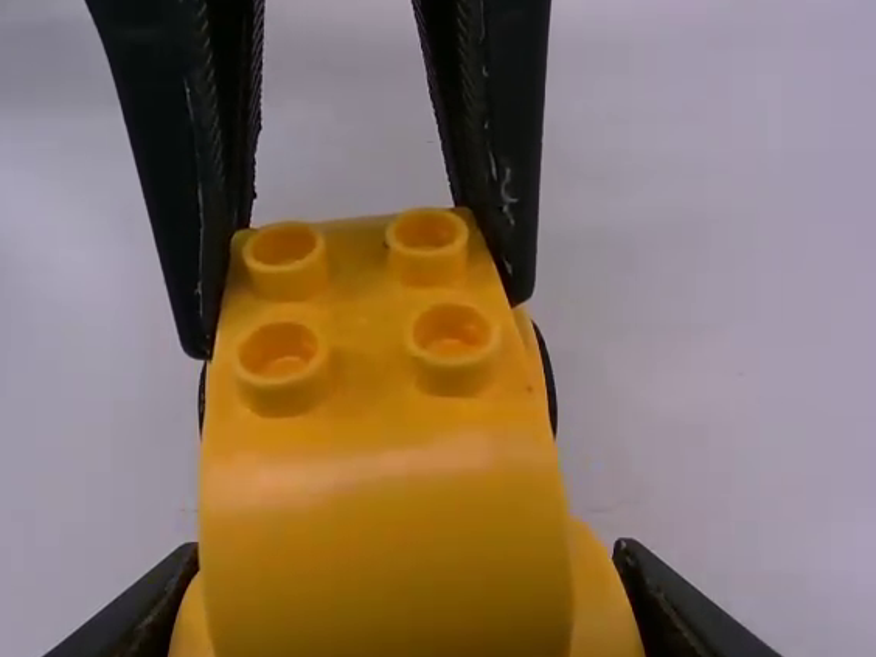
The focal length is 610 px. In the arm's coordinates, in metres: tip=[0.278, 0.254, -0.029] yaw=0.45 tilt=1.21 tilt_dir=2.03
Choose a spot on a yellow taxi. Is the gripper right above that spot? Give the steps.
Yellow taxi: pixel (385, 550)
Going straight down, the gripper lands at: (414, 578)
Error right in the picture ≈ -0.002 m
Error up in the picture ≈ -0.014 m (measured parallel to the ground, though from here the point appears above the landing spot)
Picture right, in the arm's axes = (cos(yaw), sin(yaw)) = (cos(0.45), sin(0.45)) = (0.900, 0.435)
Picture up, in the arm's axes = (-sin(yaw), cos(yaw)) = (-0.435, 0.900)
Move = error right × picture right + error up × picture up = -0.002 × (0.900, 0.435) + (-0.014) × (-0.435, 0.900) = (0.004, -0.013) m
Goal = tip + move = (0.278, 0.254) + (0.004, -0.013) = (0.282, 0.241) m
Length of the move = √(0.004² + (-0.013)²) = 0.014 m
Lined up (within 0.02 m)? 0.014 < 0.02, so yes
